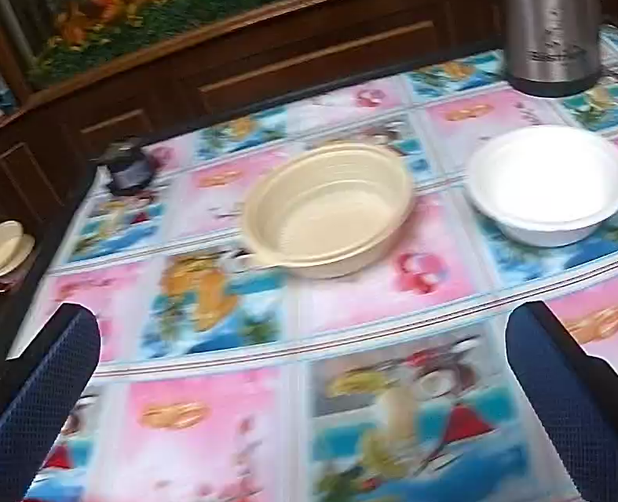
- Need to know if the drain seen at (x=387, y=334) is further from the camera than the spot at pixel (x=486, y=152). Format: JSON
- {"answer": null}
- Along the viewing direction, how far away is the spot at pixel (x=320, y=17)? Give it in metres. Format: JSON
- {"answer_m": 1.150}
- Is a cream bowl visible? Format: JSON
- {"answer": true}
